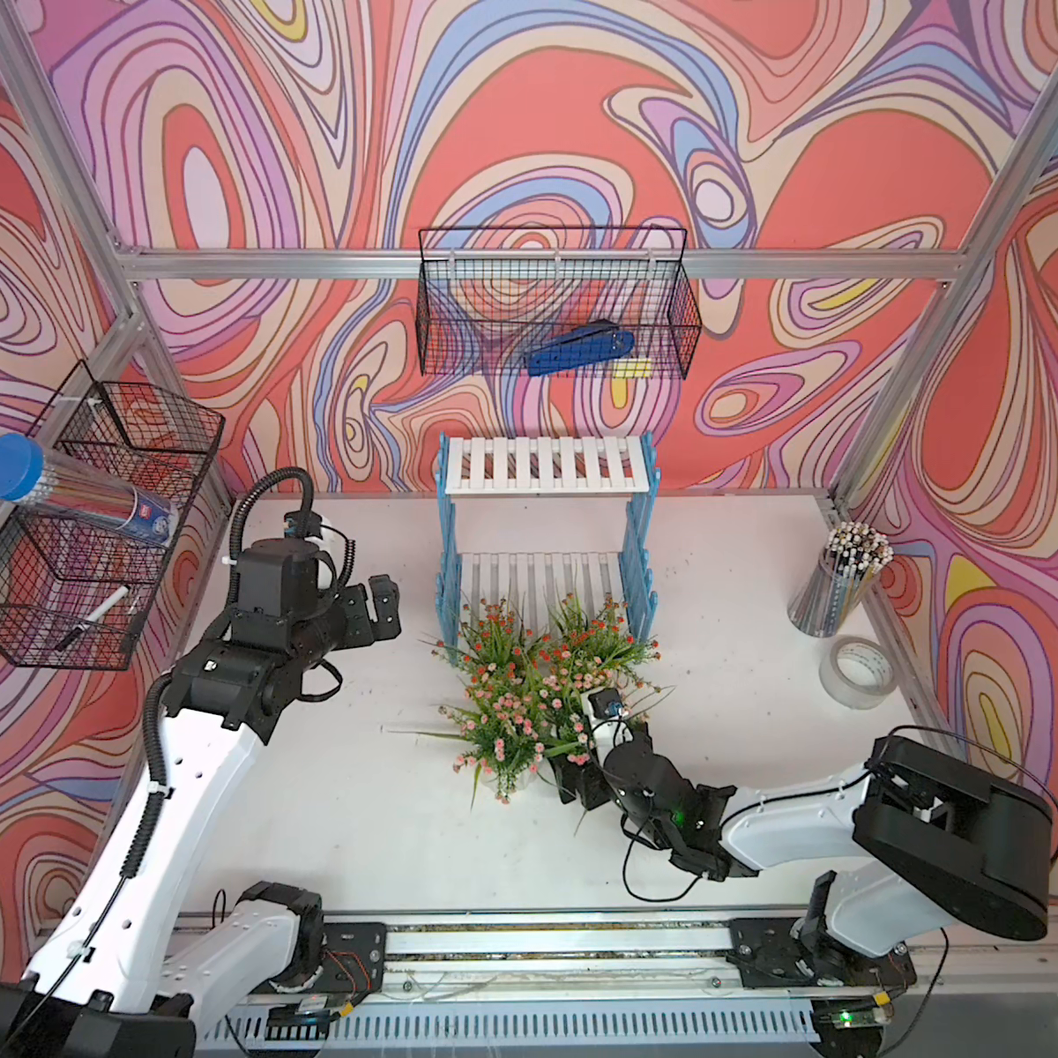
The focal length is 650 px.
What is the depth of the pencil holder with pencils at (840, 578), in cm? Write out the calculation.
Endpoints: (806, 628), (873, 529)
Actual span ≈ 18.6 cm
Span in the image = √((873 − 806)² + (628 − 529)²) = 120 px
Distance = focal length × actual span / span in the image = 650 × 18.6 / 120 = 100.8 cm
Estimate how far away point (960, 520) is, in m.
0.944
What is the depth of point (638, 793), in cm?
66.4
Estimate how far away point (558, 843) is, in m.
0.836
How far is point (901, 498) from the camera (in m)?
1.092
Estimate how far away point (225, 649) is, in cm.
51.1
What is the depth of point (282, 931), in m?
0.615
